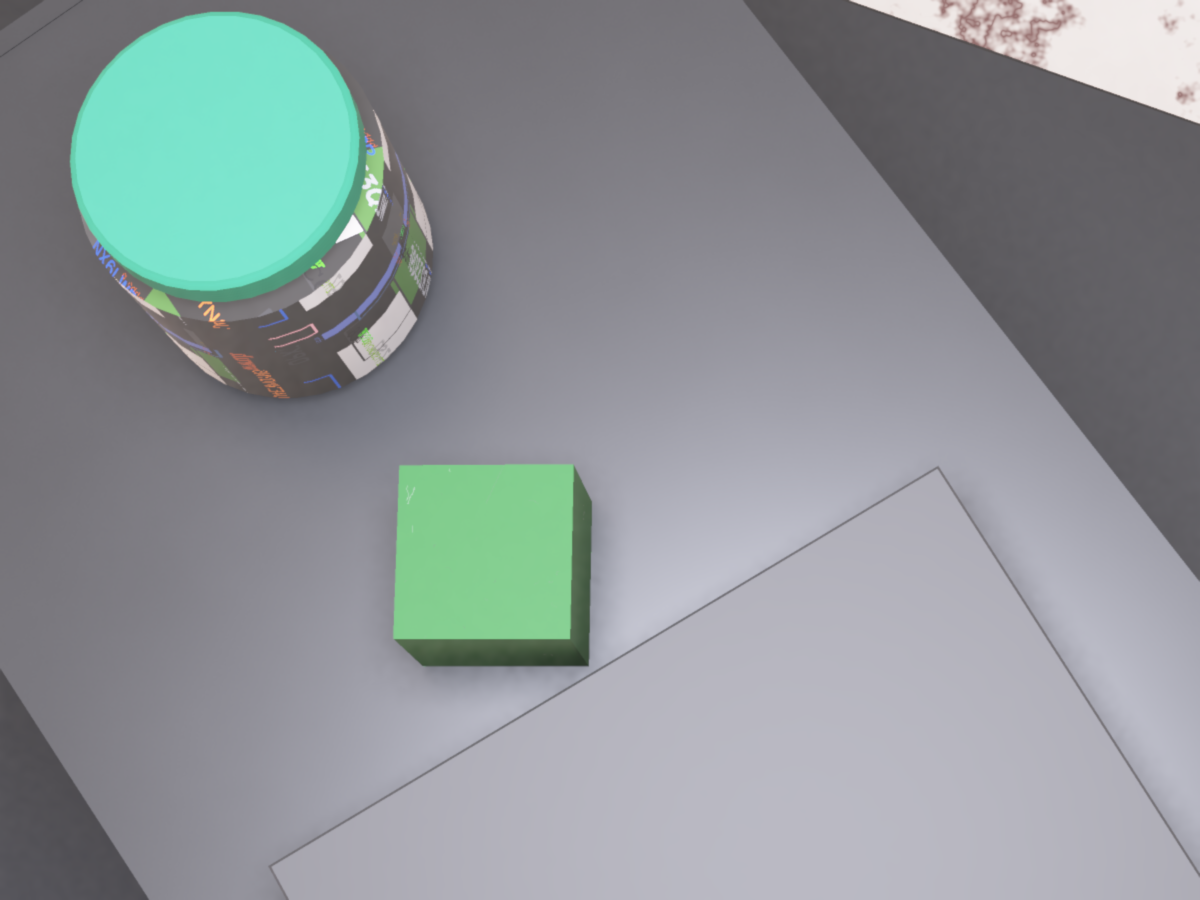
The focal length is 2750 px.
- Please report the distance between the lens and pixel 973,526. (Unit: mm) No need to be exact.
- 770 millimetres, roughly.
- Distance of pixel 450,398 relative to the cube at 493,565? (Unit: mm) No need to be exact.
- Approximately 82 millimetres.
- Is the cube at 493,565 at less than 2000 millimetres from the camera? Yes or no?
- Yes
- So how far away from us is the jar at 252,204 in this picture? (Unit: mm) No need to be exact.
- 741 millimetres, roughly.
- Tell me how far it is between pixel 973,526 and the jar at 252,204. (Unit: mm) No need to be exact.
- 219 millimetres or so.
